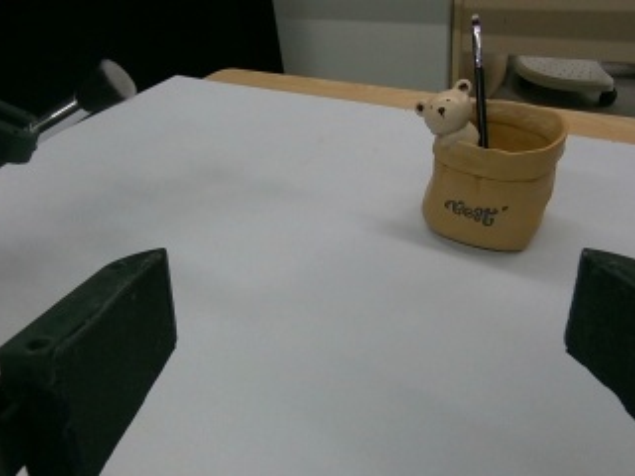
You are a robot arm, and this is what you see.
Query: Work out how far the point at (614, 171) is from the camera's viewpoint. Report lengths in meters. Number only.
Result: 0.333
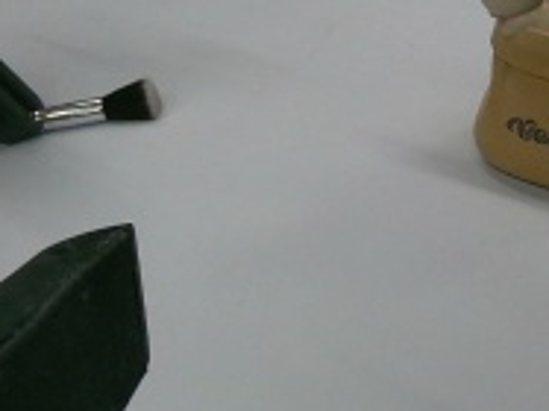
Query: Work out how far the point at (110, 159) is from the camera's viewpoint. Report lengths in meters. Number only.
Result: 0.362
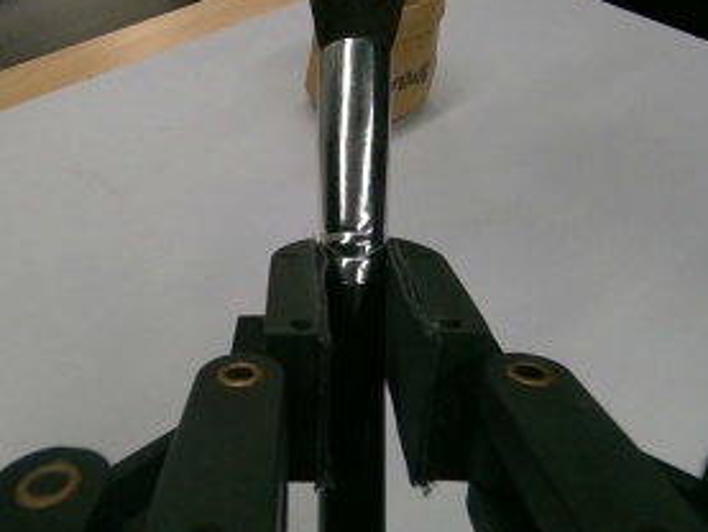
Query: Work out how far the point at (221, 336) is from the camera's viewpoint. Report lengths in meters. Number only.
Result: 0.256
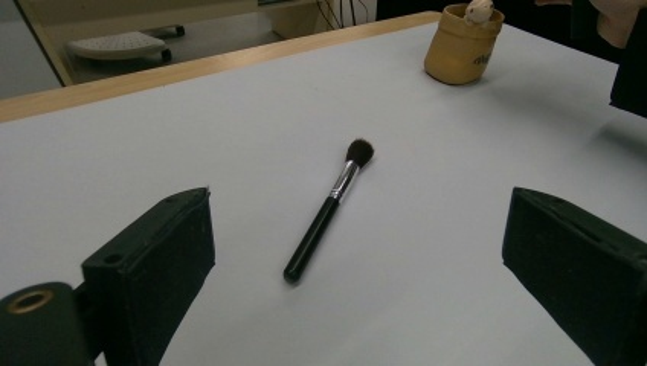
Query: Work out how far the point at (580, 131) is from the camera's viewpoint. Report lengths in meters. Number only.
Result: 0.364
